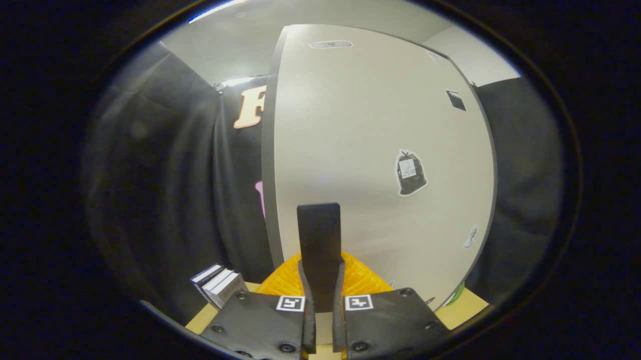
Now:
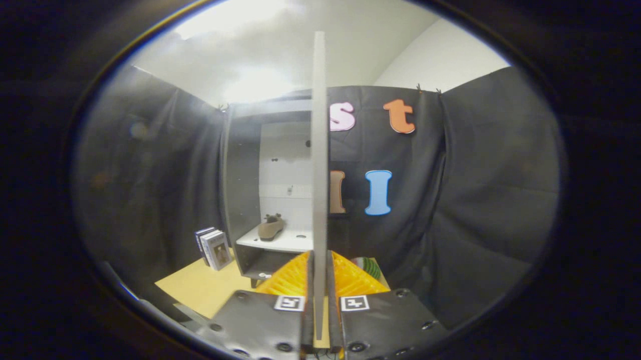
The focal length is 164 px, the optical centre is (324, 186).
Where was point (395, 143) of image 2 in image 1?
hidden
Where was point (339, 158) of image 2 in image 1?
hidden
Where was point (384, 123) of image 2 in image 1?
hidden
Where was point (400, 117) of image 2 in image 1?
hidden
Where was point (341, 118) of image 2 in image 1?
hidden
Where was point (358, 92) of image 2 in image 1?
hidden
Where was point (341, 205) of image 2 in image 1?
hidden
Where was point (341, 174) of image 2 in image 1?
hidden
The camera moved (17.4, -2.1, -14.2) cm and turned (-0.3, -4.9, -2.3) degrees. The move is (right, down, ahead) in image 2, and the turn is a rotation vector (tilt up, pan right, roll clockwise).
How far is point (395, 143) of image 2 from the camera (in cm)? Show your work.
Same point in image 1: hidden, so can't triangulate
Depth ≈ 87.3 cm
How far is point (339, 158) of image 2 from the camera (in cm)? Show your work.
Same point in image 1: hidden, so can't triangulate
Depth ≈ 94.3 cm
